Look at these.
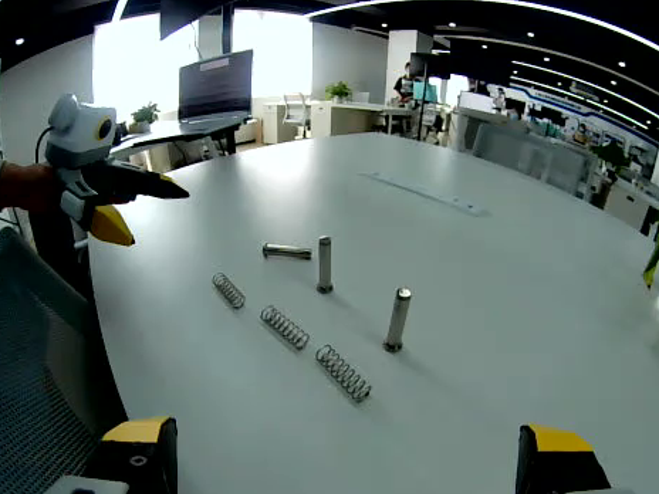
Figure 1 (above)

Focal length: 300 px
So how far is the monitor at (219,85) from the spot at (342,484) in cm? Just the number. 115.8
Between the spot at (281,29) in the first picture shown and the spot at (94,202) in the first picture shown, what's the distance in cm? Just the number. 461.9
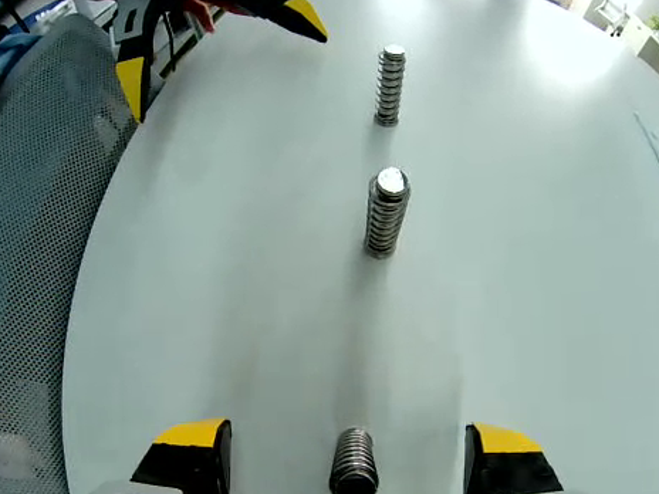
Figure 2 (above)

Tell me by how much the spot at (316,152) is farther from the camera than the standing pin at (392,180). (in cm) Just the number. 8.1
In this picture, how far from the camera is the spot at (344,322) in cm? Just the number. 14.8
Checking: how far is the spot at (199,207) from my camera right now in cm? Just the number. 18.0
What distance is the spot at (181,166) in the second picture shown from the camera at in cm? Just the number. 19.6
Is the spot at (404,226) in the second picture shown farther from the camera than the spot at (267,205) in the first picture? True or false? false
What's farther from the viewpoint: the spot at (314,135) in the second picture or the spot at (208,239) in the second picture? spot at (314,135) in the second picture
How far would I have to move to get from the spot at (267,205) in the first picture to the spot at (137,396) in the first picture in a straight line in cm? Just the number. 38.1
